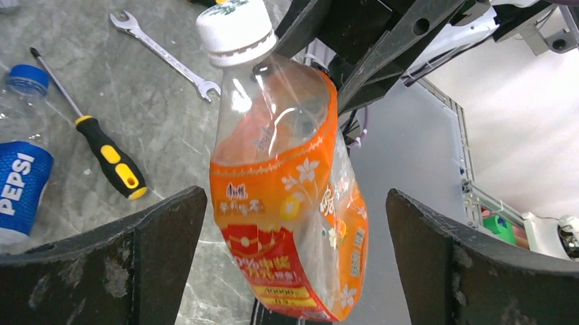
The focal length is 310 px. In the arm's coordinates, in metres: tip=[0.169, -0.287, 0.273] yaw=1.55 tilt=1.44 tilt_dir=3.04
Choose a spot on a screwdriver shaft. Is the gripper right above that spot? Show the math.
Screwdriver shaft: at (33, 50)
Where the gripper would land: (294, 193)
Error right in the picture ≈ -0.191 m
Error up in the picture ≈ 0.206 m
Picture right, in the arm's axes = (cos(yaw), sin(yaw)) = (cos(1.55), sin(1.55)) = (0.021, 1.000)
Picture up, in the arm's axes = (-sin(yaw), cos(yaw)) = (-1.000, 0.021)
Move = error right * picture right + error up * picture up = -0.191 * (0.021, 1.000) + 0.206 * (-1.000, 0.021) = (-0.210, -0.187) m
Target = tip + move = (0.169, -0.287) + (-0.210, -0.187) = (-0.041, -0.474) m
Distance to move = sqrt((-0.210)^2 + (-0.187)^2) = 0.281 m
Lined up (within 0.02 m)? 0.281 >= 0.02, so no
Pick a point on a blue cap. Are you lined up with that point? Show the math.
Blue cap: at (28, 78)
Where the gripper would land: (294, 193)
Error right in the picture ≈ -0.174 m
Error up in the picture ≈ 0.154 m
Picture right, in the arm's axes = (cos(yaw), sin(yaw)) = (cos(1.55), sin(1.55)) = (0.021, 1.000)
Picture up, in the arm's axes = (-sin(yaw), cos(yaw)) = (-1.000, 0.021)
Move = error right * picture right + error up * picture up = -0.174 * (0.021, 1.000) + 0.154 * (-1.000, 0.021) = (-0.158, -0.171) m
Target = tip + move = (0.169, -0.287) + (-0.158, -0.171) = (0.011, -0.458) m
Distance to move = sqrt((-0.158)^2 + (-0.171)^2) = 0.233 m
Lined up (within 0.02 m)? 0.233 >= 0.02, so no
